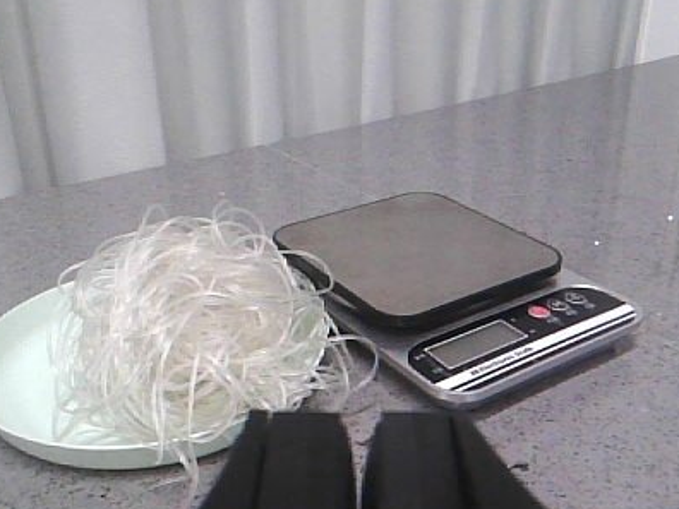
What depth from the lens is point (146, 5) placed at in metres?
0.728

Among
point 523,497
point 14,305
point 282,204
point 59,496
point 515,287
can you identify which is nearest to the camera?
point 523,497

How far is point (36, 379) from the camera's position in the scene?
1.470 ft

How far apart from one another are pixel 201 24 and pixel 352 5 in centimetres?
16.3

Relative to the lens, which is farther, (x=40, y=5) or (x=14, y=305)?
(x=40, y=5)

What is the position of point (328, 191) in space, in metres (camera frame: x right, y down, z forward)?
(-0.009, -0.054, 0.712)

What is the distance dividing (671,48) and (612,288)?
2.459ft

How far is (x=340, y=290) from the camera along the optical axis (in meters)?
0.464

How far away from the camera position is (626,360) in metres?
0.459

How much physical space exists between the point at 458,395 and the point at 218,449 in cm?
11.6

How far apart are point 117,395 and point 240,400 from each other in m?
0.059

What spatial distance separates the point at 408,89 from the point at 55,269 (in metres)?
0.493

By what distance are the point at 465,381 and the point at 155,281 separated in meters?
0.156

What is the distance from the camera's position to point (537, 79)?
1035 millimetres

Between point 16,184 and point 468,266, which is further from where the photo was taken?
point 16,184

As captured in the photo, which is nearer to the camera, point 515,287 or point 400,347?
point 400,347

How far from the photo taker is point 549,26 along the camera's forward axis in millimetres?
1012

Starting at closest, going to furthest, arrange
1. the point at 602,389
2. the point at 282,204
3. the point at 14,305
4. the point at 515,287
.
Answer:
the point at 602,389
the point at 515,287
the point at 14,305
the point at 282,204

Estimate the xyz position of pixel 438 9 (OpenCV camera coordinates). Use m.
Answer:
(0.108, -0.268, 0.928)

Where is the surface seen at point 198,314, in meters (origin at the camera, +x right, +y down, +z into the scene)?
(-0.063, 0.027, 0.378)

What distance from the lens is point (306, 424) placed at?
108mm

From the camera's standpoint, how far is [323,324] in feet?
1.426

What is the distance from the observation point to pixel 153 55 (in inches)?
29.45
